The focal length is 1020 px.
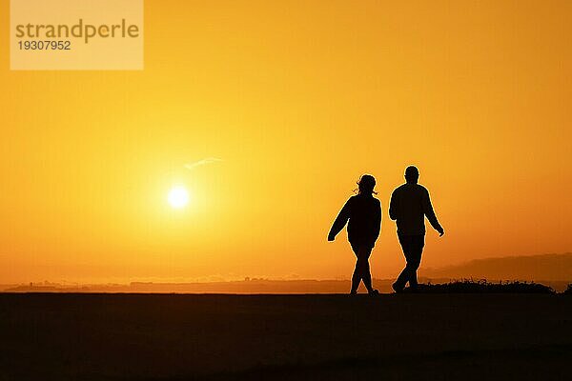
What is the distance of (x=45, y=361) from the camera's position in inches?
344

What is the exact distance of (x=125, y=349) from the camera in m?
9.37

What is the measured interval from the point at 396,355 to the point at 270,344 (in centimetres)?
123

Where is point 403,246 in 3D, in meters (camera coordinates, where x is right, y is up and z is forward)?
(2.07, -0.98, 17.97)

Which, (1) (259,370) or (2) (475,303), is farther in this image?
(2) (475,303)

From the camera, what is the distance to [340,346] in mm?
9906

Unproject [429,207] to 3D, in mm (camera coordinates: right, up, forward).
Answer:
(2513, -292, 17938)

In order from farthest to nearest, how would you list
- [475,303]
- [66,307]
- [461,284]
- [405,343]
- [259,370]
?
[461,284] > [475,303] > [66,307] > [405,343] > [259,370]

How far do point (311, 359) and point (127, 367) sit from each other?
165 cm

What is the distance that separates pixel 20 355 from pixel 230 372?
1.91m

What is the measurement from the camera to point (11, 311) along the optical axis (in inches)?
453

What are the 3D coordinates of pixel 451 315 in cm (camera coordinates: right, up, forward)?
(206, -156, 1273)

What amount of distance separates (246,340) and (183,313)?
7.01ft

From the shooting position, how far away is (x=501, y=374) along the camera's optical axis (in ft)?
28.6

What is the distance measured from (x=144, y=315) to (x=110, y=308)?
2.56ft

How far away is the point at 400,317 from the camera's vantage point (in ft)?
40.7

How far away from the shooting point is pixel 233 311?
12.3m

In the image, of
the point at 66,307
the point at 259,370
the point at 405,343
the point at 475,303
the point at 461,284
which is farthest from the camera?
the point at 461,284

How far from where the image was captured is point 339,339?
10.3 m

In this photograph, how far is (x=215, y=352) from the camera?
9.31 m

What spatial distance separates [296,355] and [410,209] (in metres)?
8.86

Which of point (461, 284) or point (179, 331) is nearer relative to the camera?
point (179, 331)

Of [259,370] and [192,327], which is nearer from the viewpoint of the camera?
[259,370]
